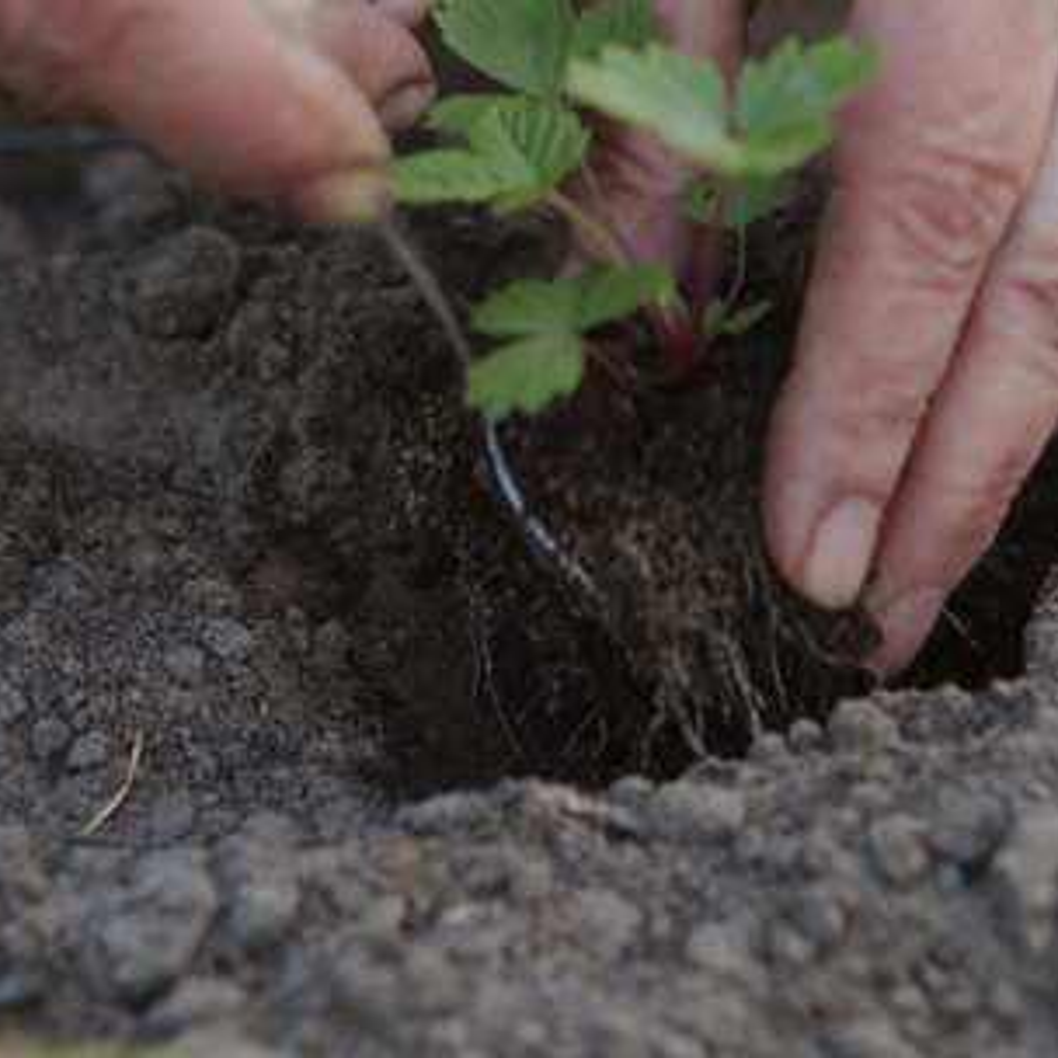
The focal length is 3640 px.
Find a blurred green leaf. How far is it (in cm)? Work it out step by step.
Position in the image: (708, 116)
Opposite edges: (569, 88), (840, 106)
Size in the image = √((840 − 569)² + (106 − 88)²) = 272 px
Actual size ≈ 3.7 cm
Distance from the camera = focal length × actual size ÷ size in the image = 3640 × 3.7 ÷ 272 = 49.5 cm
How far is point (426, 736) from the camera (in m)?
0.591
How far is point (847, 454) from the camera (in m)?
0.549
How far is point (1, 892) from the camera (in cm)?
50.8
